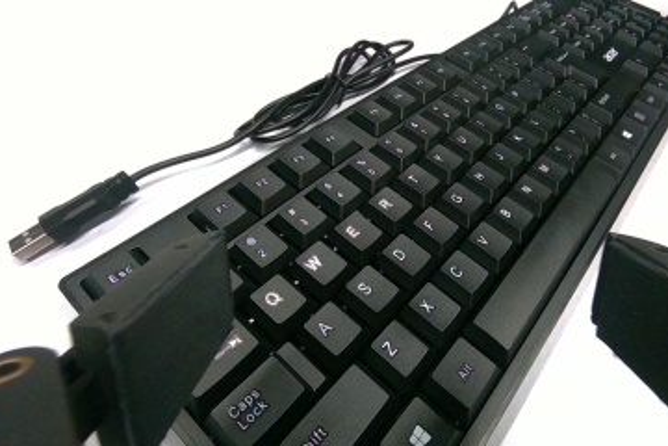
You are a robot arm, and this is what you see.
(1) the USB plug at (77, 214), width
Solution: roughly 1.2 centimeters
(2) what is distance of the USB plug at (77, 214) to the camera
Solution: roughly 15.1 centimeters
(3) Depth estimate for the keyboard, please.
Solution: roughly 15.2 centimeters
